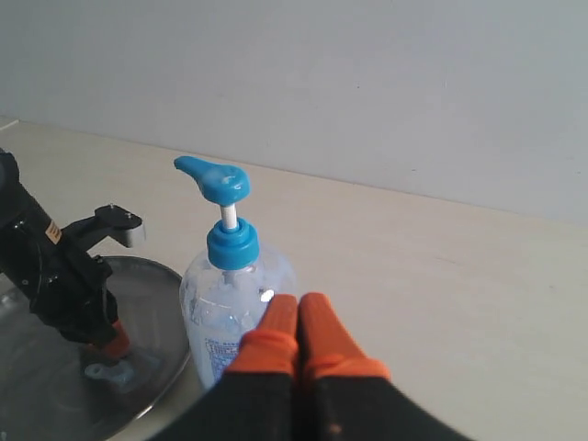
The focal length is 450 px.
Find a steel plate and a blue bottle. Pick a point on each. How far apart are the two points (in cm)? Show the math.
Steel plate: pixel (37, 387), depth ≈ 45.8 cm
Blue bottle: pixel (231, 294), depth ≈ 30.7 cm
Gap across the image ≈ 24.7 cm
Depth gap = 45.8 - 30.7 = 15.1 cm
Straight-line distance = √(gap across the image² + depth gap²) = √(24.7² + 15.1²) = 28.9 cm
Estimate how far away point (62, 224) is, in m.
0.684
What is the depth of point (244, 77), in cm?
72.3
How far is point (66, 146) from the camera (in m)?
0.893
